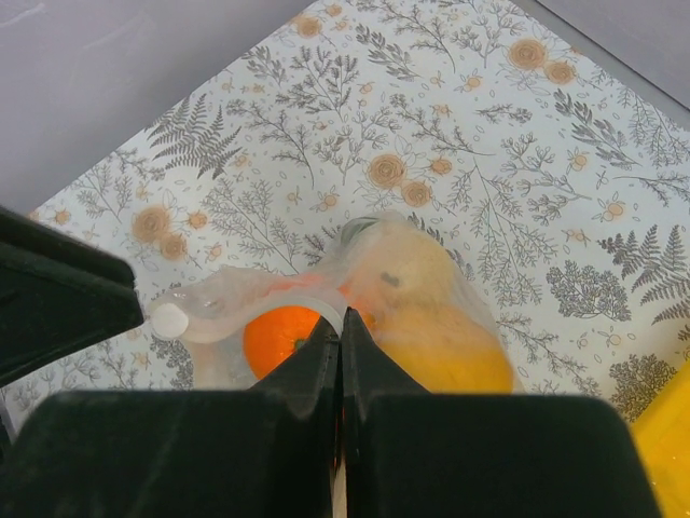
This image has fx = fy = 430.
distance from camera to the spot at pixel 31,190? 51.7 cm
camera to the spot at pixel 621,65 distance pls 44.7 cm
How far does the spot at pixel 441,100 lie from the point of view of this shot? 45.3 cm
